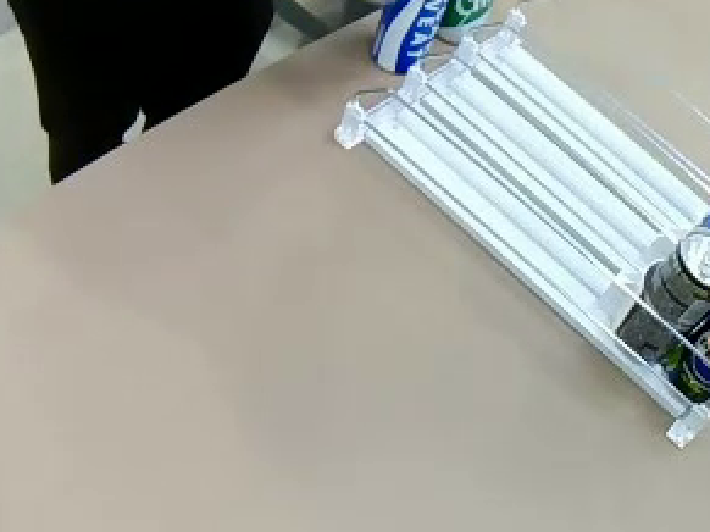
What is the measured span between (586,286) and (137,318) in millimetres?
349

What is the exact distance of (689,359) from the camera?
2.035 feet

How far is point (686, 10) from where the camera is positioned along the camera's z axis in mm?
969

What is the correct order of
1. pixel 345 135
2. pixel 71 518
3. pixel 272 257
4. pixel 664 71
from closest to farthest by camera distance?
pixel 71 518, pixel 272 257, pixel 345 135, pixel 664 71

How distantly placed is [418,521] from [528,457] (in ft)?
0.32

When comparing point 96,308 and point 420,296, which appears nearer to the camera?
point 96,308

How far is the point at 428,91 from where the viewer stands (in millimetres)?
777

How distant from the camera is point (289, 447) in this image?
1.896 ft

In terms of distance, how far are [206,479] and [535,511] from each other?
225 millimetres

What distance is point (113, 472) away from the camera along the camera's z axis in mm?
545

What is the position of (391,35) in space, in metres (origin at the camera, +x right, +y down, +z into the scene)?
(0.028, -0.202, 0.759)

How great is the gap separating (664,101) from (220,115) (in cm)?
44.9

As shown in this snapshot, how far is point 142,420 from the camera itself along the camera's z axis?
1.861 ft

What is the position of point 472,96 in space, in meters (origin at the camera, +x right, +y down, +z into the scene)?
(0.103, -0.154, 0.786)

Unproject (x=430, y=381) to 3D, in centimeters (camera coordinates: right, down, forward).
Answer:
(5.3, 8.2, 62.5)

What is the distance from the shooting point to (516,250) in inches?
27.52

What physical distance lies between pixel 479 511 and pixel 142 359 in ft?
0.82

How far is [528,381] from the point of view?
2.103 ft

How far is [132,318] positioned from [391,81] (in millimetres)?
326

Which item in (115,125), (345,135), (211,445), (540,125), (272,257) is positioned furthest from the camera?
(115,125)

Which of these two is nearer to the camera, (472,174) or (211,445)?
(211,445)

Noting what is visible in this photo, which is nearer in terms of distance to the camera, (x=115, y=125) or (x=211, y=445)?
(x=211, y=445)

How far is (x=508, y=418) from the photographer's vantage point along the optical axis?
0.62 meters
